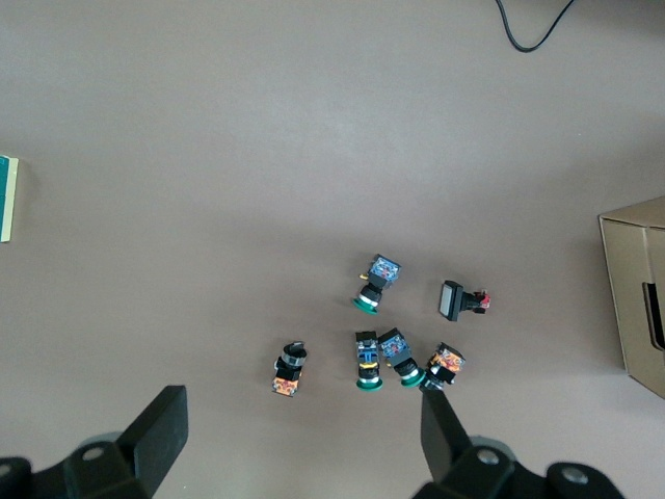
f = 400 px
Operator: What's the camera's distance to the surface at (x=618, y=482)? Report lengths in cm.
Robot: 61.5 cm
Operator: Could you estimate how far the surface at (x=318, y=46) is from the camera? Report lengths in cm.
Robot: 51.7 cm
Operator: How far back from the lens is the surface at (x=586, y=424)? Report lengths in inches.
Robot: 23.6 in
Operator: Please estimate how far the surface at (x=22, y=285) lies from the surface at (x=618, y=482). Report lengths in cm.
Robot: 94.6 cm
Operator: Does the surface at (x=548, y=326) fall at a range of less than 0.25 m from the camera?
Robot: Nope
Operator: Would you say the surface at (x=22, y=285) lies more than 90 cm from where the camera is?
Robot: Nope
